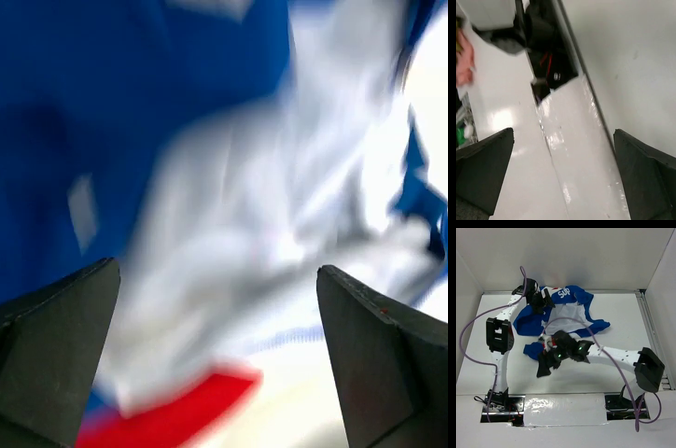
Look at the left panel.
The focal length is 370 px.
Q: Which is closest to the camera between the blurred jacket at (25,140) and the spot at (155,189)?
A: The blurred jacket at (25,140)
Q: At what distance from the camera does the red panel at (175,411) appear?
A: 27.5 centimetres
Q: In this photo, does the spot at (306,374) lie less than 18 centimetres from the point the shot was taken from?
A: No
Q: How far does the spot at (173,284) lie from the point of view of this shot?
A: 24.3 centimetres
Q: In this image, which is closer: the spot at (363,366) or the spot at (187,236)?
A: The spot at (363,366)
